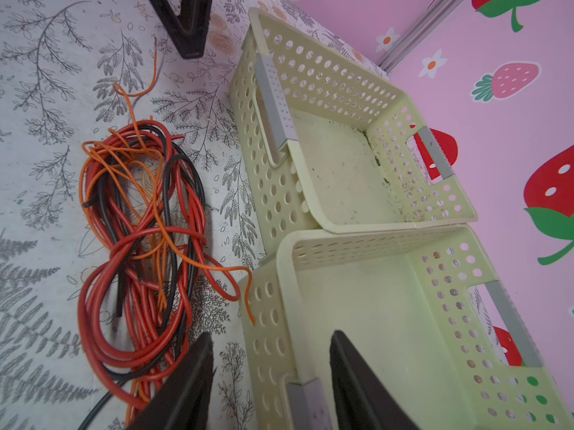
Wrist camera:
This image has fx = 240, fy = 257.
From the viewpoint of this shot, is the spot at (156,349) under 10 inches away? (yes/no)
Yes
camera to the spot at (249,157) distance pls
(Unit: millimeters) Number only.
235
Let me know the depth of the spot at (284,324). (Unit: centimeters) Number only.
12
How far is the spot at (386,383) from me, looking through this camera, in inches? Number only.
10
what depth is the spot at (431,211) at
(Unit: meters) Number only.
0.36
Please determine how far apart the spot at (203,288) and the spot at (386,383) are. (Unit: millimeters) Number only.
196
